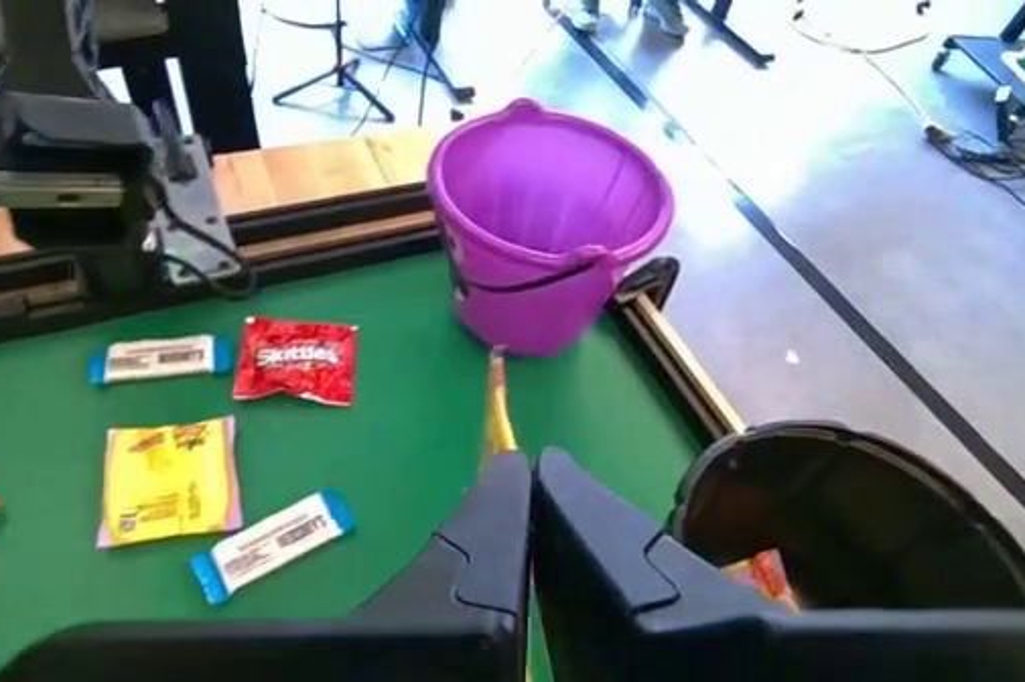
Taking the black bucket at (806, 488) as the fixed target, in which direction, right or left, must the red packet at (295, 354) travel within the frame?
right

Which side of the image would the black bucket at (806, 488) move toward on its way to the yellow packet at (169, 463), the left or the right?
left

Within the camera frame, is the black bucket at (806, 488) situated up or down from the red packet at (295, 354)?
down

Based on the photo, is the red packet at (295, 354) narrow enough to grip with fingers that open to 4.5 cm? Answer yes or no.
no

Is the yellow packet at (169, 463) narrower than 5 cm or not? Answer yes or no.
no

Image-space vertical direction of the yellow packet at (169, 463) relative to the red packet at (295, 354): up or down?
down

